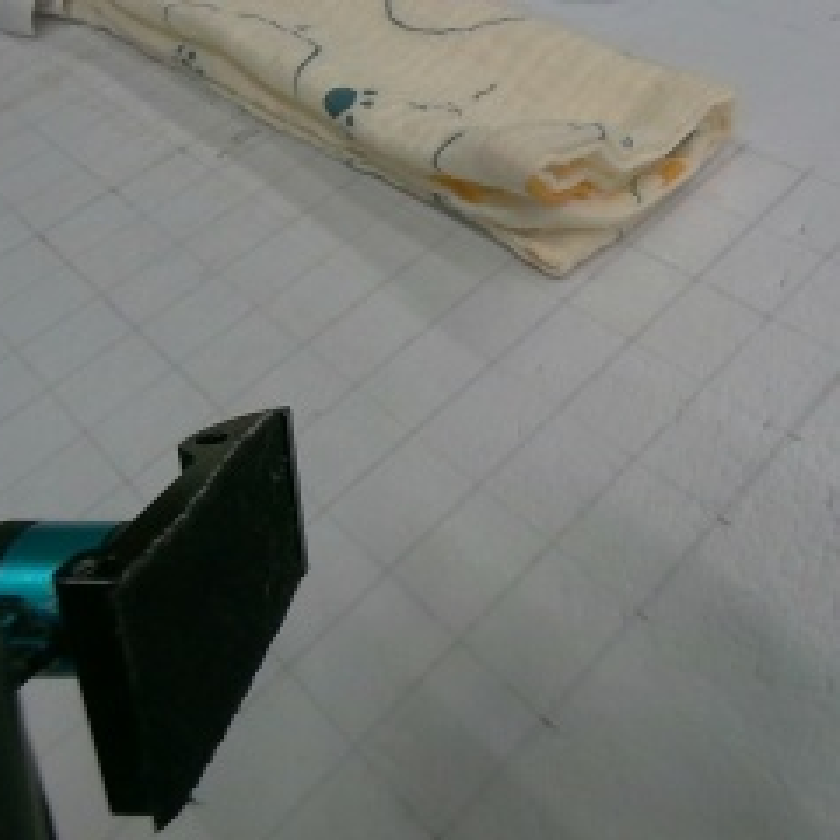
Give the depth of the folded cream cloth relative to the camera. 15.9 cm.
